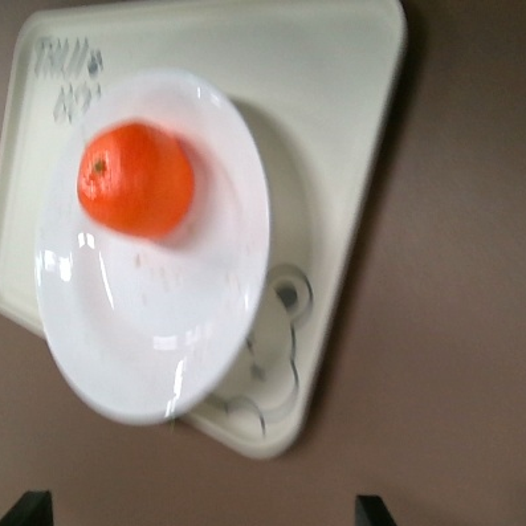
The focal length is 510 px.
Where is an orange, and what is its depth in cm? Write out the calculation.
Position in the image: (137, 178)
Opposite edges: (81, 160), (193, 197)
Span in pixels = sqrt((193 - 81)^2 + (197 - 160)^2) = 118 px
Real span ≈ 7.1 cm
Depth = focal length * real span / span in pixels = 510 * 7.1 / 118 = 30.7 cm
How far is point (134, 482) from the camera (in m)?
0.379
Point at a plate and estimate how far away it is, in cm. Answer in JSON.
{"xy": [158, 333], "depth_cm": 34.9}
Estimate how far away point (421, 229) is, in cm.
25.1
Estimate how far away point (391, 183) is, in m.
0.261
